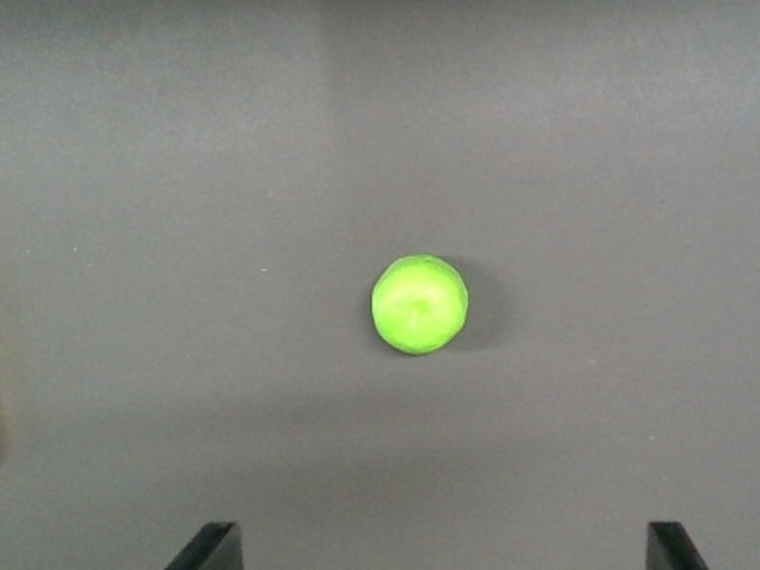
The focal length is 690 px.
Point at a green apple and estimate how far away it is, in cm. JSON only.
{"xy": [420, 307], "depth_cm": 52.0}
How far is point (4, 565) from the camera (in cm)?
64.9
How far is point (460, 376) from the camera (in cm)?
60.2
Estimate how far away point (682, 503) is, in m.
0.616
